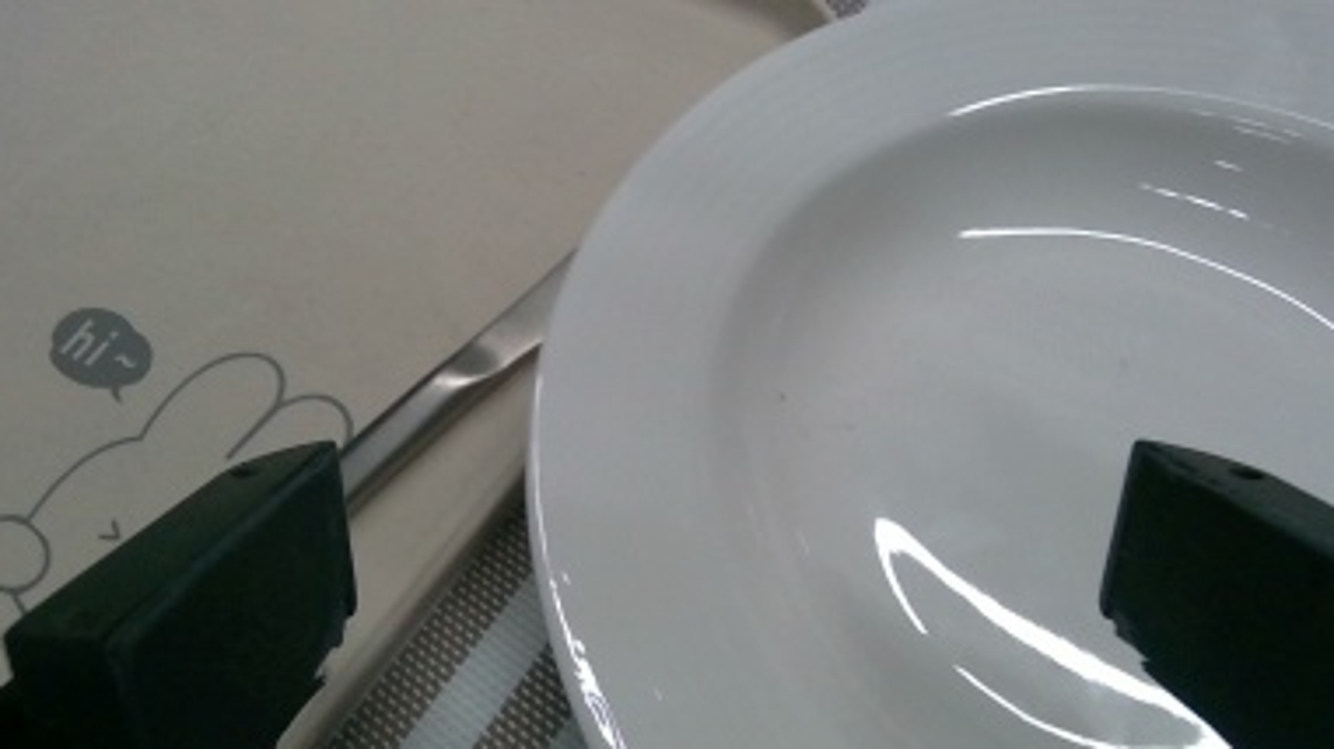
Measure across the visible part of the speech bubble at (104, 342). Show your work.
True span ~ 1.8 cm
Opposite edges: (85, 382), (118, 316)
Apparent span = sqrt((118 - 85)**2 + (382 - 316)**2) = 74 px
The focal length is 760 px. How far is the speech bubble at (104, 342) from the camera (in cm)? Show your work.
Distance from the camera = focal length * true span / apparent span = 760 * 1.8 / 74 = 18.5 cm
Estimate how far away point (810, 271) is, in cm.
15.3
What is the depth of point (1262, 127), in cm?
15.1
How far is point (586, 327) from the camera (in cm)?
13.4
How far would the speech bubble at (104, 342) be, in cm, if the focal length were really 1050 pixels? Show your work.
Distance from the camera = focal length * true span / apparent span = 1050 * 1.8 / 74 = 25.5 cm
